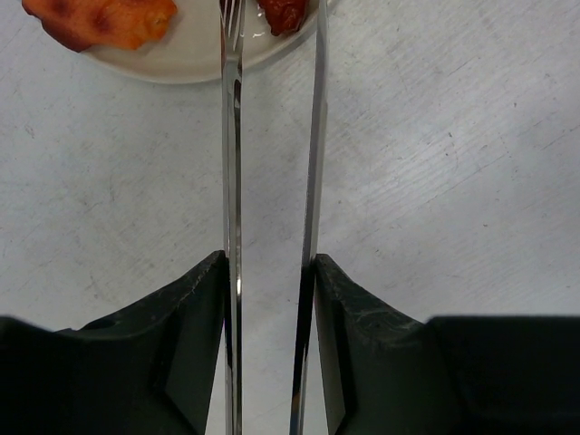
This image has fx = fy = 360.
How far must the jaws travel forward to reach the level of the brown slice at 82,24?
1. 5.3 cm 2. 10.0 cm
2
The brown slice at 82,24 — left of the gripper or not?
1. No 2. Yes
2
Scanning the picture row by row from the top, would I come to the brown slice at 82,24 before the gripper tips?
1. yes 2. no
1
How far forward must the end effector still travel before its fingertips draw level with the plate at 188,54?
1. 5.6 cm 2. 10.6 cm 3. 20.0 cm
2
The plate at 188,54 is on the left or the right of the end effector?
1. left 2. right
1
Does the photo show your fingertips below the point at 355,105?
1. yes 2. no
1
